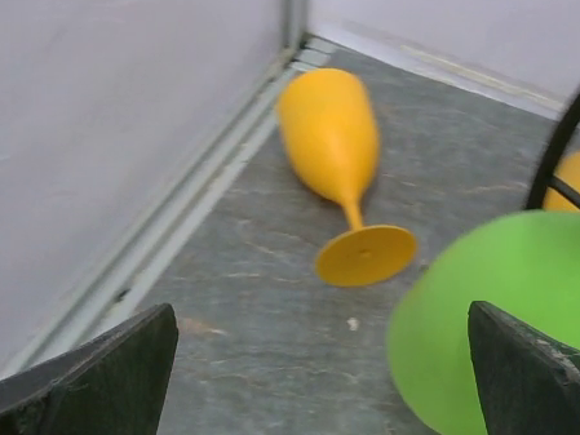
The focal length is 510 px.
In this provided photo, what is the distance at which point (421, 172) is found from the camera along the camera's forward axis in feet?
1.54

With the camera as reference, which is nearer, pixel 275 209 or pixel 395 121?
pixel 275 209

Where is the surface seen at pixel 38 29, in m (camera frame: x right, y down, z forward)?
(-0.149, -0.112, 0.317)

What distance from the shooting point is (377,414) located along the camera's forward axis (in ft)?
1.06

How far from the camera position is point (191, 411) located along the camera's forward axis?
0.32 meters

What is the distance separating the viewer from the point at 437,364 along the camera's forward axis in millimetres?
182

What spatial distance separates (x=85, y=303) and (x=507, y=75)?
47.5cm

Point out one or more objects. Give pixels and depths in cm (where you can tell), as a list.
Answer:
- matte orange wine glass [331,133]
- grey table [269,430]: 31.6 cm
- lime-green wine glass [514,301]

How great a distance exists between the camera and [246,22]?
54.5 cm

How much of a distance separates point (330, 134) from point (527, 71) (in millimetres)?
271

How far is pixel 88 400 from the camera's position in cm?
9.4

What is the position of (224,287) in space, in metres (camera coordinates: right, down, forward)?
(-0.049, 0.053, 0.384)

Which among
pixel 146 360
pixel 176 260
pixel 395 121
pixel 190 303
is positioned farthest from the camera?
pixel 395 121

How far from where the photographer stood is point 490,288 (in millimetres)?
164

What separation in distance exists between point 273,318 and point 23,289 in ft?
0.60

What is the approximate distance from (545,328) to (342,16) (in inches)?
20.70

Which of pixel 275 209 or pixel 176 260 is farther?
pixel 275 209

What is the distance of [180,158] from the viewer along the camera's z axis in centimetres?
52.1
